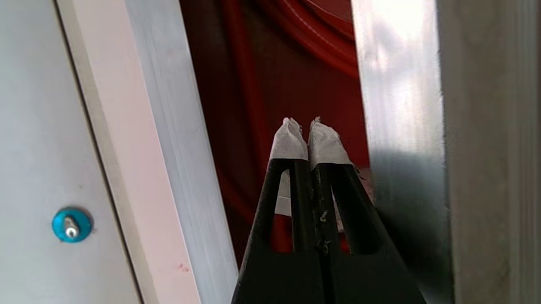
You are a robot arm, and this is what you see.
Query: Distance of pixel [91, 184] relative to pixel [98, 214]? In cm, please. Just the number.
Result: 4.2
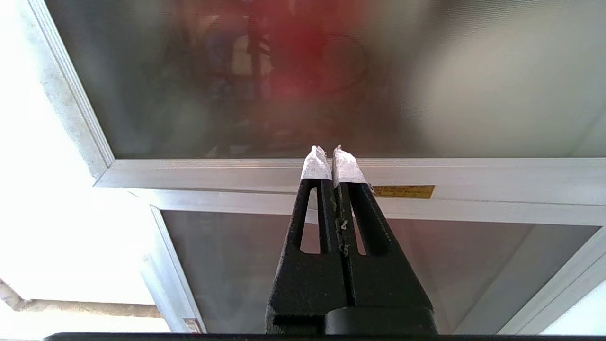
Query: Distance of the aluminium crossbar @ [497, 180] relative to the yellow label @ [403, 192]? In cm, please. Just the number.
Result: 10.2
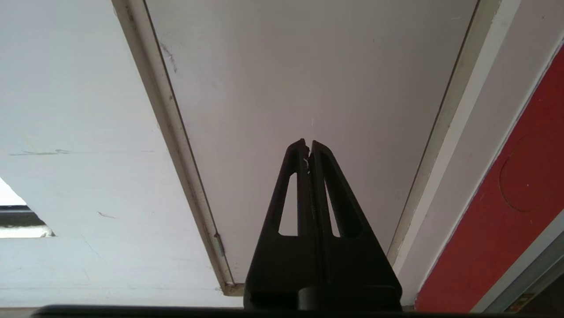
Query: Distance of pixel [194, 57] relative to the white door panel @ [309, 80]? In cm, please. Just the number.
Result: 20.1
